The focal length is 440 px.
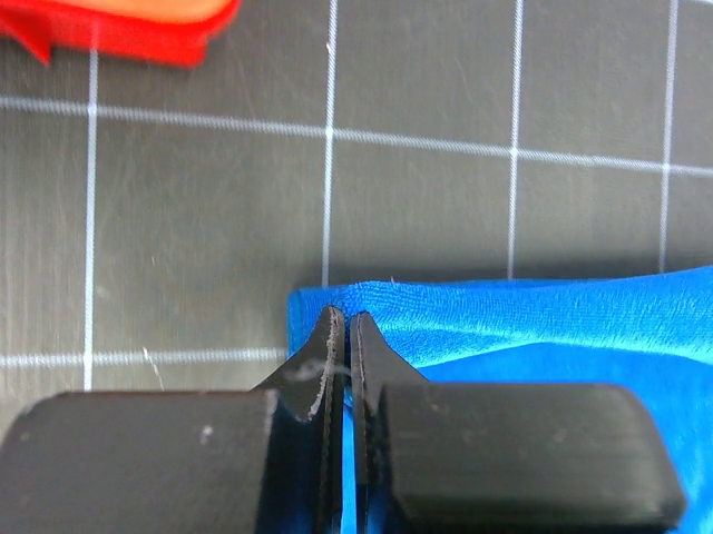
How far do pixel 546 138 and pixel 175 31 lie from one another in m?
0.199

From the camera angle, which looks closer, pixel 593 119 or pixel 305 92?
pixel 305 92

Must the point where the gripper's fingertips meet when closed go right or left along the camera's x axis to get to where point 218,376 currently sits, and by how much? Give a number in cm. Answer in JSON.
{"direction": "left", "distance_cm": 6.2}

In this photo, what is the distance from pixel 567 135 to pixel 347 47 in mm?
135

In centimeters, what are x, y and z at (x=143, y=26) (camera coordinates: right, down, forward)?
(-6.3, -7.2, 12.7)

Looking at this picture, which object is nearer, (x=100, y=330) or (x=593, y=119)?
(x=100, y=330)

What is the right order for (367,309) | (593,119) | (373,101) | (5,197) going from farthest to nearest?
(593,119)
(373,101)
(5,197)
(367,309)

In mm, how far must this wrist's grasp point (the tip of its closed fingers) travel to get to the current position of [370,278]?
74

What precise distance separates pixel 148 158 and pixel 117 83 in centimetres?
3.4

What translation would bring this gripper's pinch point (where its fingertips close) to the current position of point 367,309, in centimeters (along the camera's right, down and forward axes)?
(0.7, -0.4, 0.8)

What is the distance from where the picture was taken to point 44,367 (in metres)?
0.185

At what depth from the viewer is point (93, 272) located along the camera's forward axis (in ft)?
0.621

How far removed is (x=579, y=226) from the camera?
254 millimetres

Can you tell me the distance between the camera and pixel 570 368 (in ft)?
0.809

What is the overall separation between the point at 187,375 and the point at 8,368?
2.82 inches

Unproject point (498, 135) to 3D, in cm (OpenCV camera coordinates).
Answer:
(7.7, -7.4, 23.8)

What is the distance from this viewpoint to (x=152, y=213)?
0.195m

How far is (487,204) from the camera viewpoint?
23.8 cm

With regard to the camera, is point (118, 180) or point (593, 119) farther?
point (593, 119)

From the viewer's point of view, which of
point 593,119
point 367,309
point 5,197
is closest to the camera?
point 367,309

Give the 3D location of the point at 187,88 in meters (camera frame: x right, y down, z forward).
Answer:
(-0.077, -0.082, 0.197)

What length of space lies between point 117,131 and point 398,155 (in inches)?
5.14

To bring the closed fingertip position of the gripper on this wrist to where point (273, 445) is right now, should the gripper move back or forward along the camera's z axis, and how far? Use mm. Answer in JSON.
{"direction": "back", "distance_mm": 108}

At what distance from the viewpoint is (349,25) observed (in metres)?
0.215

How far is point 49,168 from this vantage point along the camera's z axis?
184 mm

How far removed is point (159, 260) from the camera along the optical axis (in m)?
0.196

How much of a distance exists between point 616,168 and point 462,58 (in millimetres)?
115
